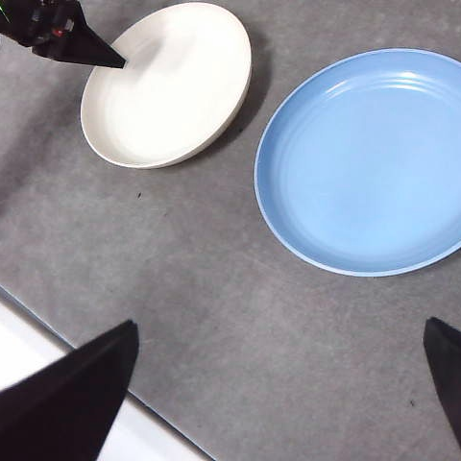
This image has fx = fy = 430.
<question>How far to the left or right of where the gripper is pointing is the white plate at x=163, y=82? Report lengths in cm. Use signs: + is left.</question>
<answer>+12.8</answer>
<question>What is the Euclidean distance from the gripper fingertips to the blue plate at x=385, y=158? Report lengths in cm.</question>
<answer>26.6</answer>
<question>how far is the white plate at x=163, y=82 off the gripper line vertically in the hand cam
Report lengths in cm. Count up as positive.</question>
<answer>+5.0</answer>
<question>How much approach distance remains between the fingertips and the white plate at x=163, y=82? Report lengths in cm.</question>
<answer>39.5</answer>
